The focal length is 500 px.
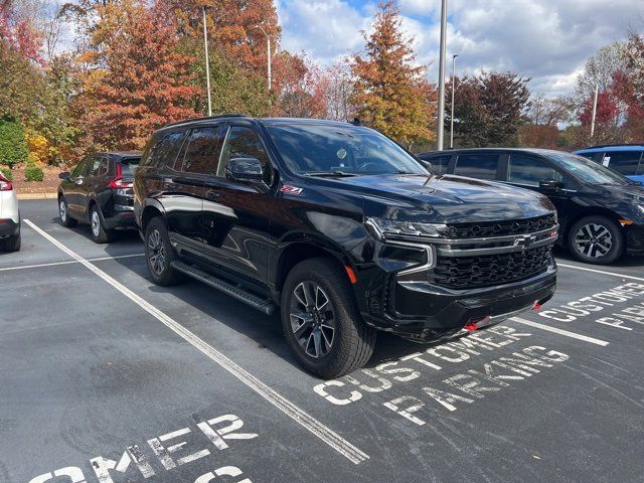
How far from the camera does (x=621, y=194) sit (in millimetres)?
7426

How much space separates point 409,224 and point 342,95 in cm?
3706

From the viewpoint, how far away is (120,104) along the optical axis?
1953 centimetres

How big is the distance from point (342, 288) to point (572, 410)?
1697mm

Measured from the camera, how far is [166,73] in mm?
19641

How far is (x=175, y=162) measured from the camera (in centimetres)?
579

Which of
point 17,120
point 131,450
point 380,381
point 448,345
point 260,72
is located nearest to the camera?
point 131,450

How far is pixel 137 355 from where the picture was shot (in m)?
4.17

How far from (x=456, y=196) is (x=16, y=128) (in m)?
25.0

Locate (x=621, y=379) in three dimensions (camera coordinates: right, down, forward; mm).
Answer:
(2218, 1025, 3715)

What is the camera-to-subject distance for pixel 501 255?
3.43 m

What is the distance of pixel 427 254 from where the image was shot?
3.14 meters

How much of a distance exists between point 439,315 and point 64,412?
2498 millimetres

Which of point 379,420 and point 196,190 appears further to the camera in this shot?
point 196,190

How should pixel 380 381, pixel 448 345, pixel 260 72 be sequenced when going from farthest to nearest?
pixel 260 72, pixel 448 345, pixel 380 381

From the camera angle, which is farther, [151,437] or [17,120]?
[17,120]

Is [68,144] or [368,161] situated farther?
[68,144]

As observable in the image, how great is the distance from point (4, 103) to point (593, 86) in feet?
151

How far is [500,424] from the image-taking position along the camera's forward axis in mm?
3113

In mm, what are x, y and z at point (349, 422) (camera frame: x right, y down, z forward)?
(173, 1130, 3137)

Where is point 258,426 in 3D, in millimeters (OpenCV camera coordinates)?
(-393, 1136, 3084)

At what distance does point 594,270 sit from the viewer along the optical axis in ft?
23.8

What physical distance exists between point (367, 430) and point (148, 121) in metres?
18.4
